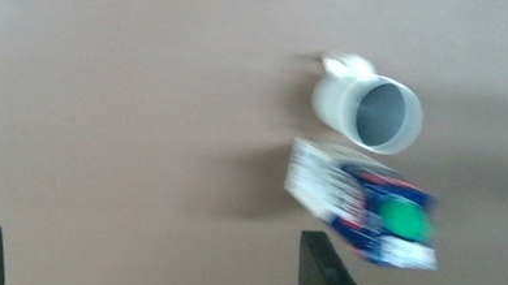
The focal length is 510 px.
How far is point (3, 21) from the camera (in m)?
0.602
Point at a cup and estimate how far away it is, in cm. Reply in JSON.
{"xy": [366, 104], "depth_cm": 64.3}
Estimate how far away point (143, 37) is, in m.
0.620
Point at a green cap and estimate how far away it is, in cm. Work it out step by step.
Position in the image: (404, 219)
Opposite edges: (380, 208), (430, 229)
Size in the image = √((430 - 380)² + (229 - 208)²) = 54 px
Real size ≈ 5.2 cm
Distance = focal length · real size / size in the image = 510 · 5.2 / 54 = 49.1 cm
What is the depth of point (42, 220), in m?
0.629
